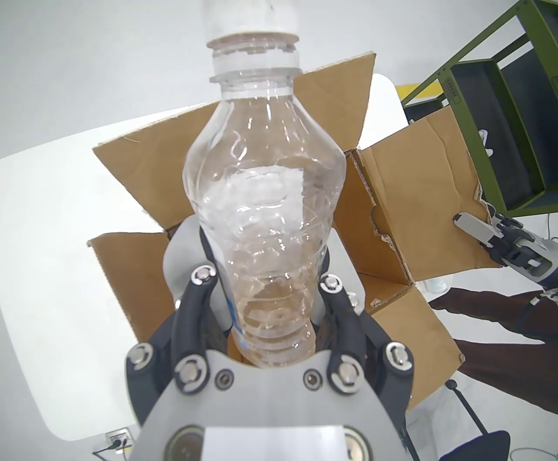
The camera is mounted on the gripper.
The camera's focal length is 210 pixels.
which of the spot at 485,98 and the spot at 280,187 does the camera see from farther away The spot at 485,98
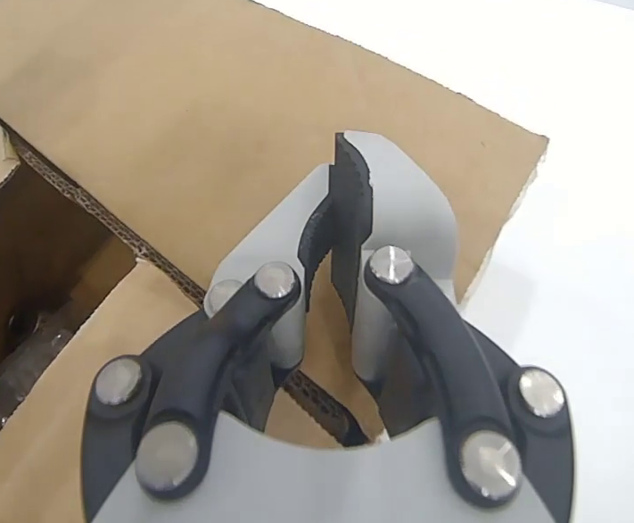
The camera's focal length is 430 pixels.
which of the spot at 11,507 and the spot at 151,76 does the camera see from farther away The spot at 151,76
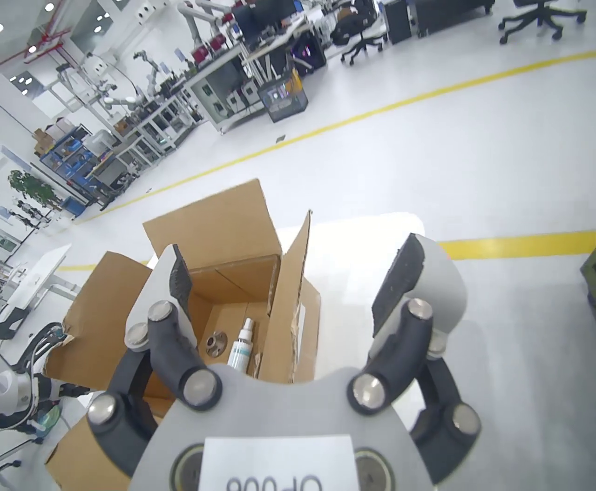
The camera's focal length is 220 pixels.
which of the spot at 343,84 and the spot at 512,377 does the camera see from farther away The spot at 343,84
